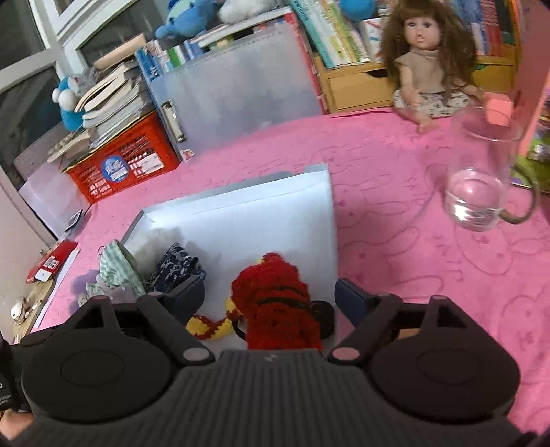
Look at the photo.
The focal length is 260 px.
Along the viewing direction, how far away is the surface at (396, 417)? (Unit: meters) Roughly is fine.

Approximately 0.03 m.

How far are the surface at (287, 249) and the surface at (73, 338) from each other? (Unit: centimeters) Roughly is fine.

22 cm or so.

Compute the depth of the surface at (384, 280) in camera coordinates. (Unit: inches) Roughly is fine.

Looks like 8 in.

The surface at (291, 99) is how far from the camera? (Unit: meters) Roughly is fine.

Somewhere near 0.47 m.

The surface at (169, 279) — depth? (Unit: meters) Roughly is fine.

Somewhere near 0.23 m.

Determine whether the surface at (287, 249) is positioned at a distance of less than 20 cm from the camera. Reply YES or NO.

NO

